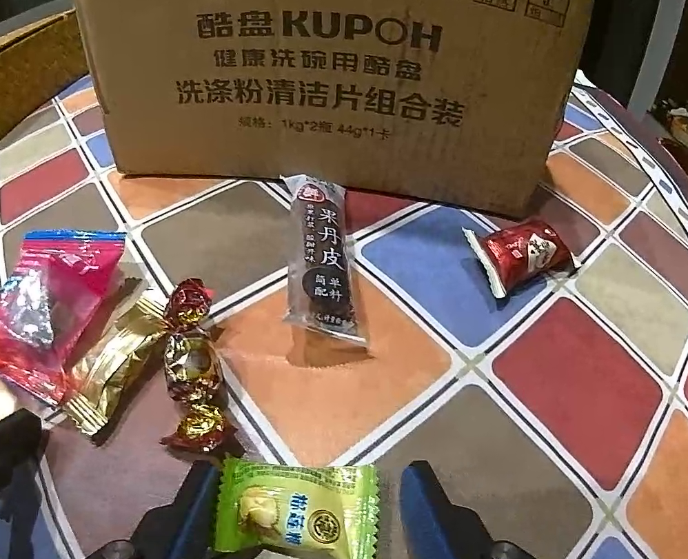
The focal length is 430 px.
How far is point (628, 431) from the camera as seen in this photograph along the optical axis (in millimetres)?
134

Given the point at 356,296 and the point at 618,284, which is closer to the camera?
the point at 356,296

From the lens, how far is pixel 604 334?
0.549ft

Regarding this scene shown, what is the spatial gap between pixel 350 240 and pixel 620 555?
17.0 cm

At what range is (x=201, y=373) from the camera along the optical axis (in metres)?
0.12

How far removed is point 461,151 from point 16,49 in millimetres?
434

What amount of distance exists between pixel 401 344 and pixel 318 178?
92 mm

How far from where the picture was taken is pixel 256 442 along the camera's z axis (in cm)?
12.4

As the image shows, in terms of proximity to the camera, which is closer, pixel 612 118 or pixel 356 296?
pixel 356 296

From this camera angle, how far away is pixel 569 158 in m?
0.29

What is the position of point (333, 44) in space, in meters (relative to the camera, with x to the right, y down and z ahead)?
(-0.003, -0.101, 0.161)

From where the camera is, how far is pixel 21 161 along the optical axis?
0.26 m

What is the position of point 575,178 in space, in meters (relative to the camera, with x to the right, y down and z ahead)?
(0.165, -0.078, 0.267)

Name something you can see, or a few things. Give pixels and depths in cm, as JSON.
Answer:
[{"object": "green candy", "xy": [297, 516], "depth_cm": 9.7}]

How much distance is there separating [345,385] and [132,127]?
17.5 centimetres

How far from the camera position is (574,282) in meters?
0.19

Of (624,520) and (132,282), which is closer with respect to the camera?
(624,520)

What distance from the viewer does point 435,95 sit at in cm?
17.3
